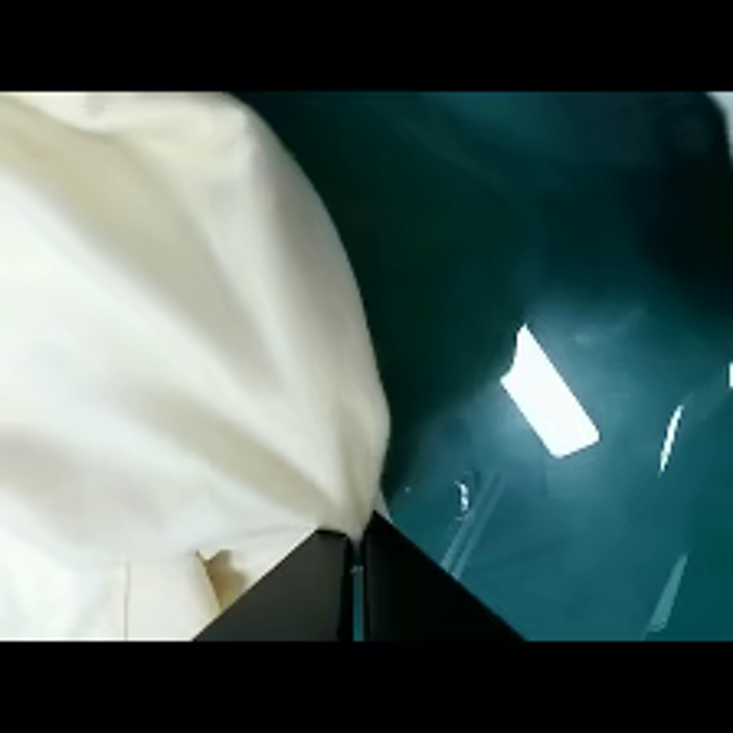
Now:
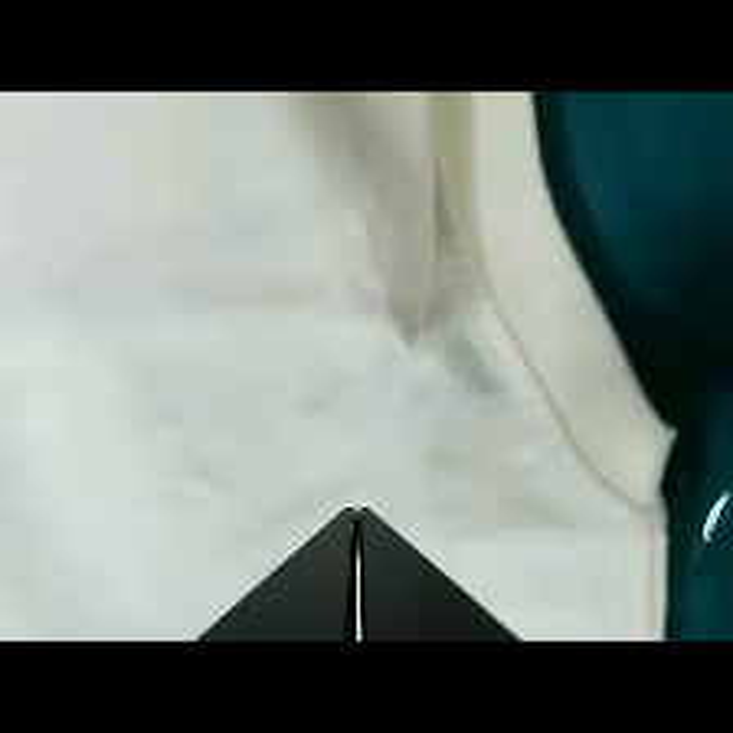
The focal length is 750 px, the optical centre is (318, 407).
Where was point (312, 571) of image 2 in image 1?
on the gripper
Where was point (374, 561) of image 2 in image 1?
on the gripper
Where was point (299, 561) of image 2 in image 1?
on the gripper
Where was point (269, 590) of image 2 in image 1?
on the gripper
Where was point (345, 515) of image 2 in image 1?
on the gripper
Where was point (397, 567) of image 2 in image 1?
on the gripper
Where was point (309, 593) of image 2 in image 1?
on the gripper
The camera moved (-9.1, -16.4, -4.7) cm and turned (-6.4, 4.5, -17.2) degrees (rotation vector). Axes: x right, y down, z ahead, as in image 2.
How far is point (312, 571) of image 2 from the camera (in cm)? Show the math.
Same point in image 1: it moves with the camera, so can't triangulate
Depth by eye ≈ 13.1 cm
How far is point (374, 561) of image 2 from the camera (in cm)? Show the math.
Same point in image 1: it moves with the camera, so can't triangulate
Depth by eye ≈ 13.6 cm
